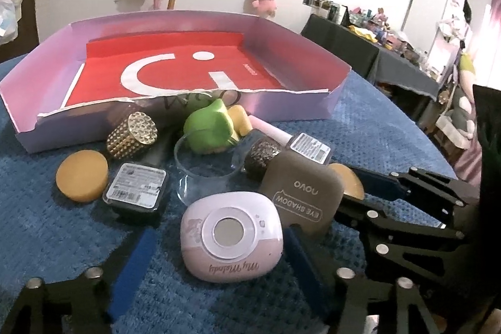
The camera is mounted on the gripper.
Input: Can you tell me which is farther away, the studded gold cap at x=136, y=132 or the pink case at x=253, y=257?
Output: The studded gold cap
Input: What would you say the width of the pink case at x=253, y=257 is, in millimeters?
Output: Approx. 49 millimeters
